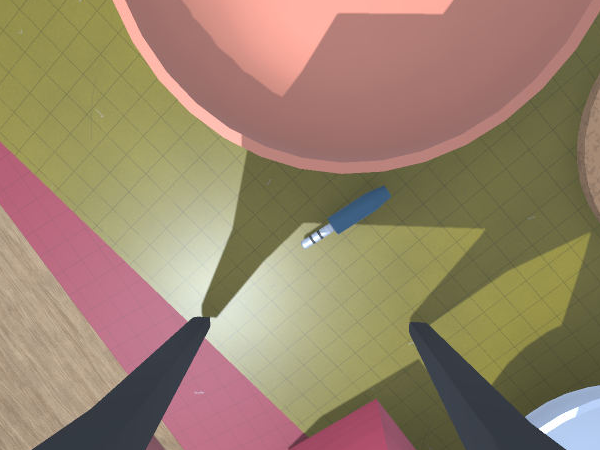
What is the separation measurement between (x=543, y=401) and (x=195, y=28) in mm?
195

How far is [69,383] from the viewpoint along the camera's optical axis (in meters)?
1.244

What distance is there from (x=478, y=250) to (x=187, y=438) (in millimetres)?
152

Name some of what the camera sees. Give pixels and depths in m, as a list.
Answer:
- plug (350, 215): 0.135 m

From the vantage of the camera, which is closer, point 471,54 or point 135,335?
point 471,54

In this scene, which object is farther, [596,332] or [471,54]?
[596,332]

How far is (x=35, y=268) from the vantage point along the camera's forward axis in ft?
3.814

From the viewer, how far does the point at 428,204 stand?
5.53 inches

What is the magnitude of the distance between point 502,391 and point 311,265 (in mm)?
97

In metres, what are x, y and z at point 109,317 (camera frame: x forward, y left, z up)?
(0.159, 0.082, -0.040)

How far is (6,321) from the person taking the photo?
120.8cm

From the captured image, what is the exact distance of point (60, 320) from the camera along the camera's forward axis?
119.6cm

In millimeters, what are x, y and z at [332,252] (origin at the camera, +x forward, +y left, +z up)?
(146, -13, -11)

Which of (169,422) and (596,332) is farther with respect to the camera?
(169,422)

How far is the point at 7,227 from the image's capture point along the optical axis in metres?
1.139

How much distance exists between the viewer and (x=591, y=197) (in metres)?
0.133

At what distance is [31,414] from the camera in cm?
127.9

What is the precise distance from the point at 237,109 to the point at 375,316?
0.096 metres
